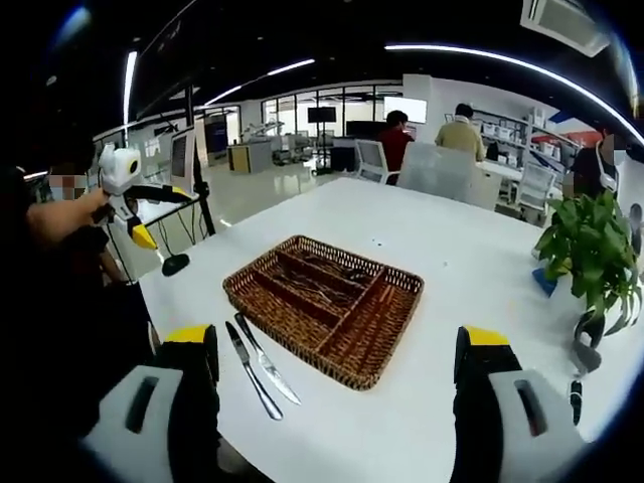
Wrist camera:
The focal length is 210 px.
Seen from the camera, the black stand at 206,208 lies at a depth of 81 centimetres.
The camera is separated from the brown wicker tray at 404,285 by 43 centimetres.
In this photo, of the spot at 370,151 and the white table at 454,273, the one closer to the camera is the white table at 454,273.
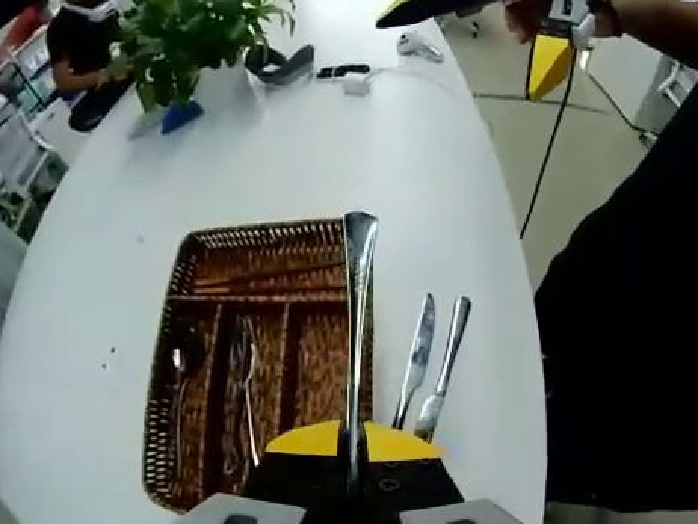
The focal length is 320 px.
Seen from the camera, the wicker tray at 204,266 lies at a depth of 42 centimetres.
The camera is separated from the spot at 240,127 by 58 centimetres.
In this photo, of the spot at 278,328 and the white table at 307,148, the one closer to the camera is the spot at 278,328.
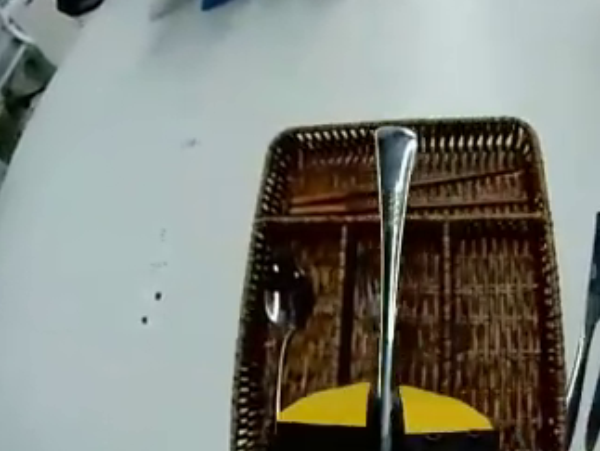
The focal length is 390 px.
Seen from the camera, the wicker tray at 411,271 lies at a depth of 33 centimetres.
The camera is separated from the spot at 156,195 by 49 centimetres.
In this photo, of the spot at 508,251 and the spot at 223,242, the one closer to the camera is the spot at 508,251.
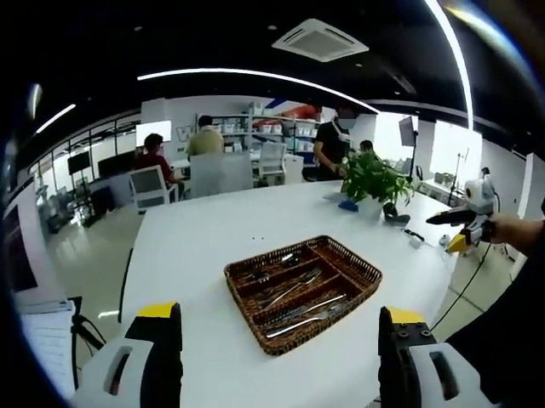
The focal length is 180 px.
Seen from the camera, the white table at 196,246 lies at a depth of 58 centimetres.
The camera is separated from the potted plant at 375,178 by 70 centimetres.
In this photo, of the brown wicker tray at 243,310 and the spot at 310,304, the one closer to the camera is the brown wicker tray at 243,310.
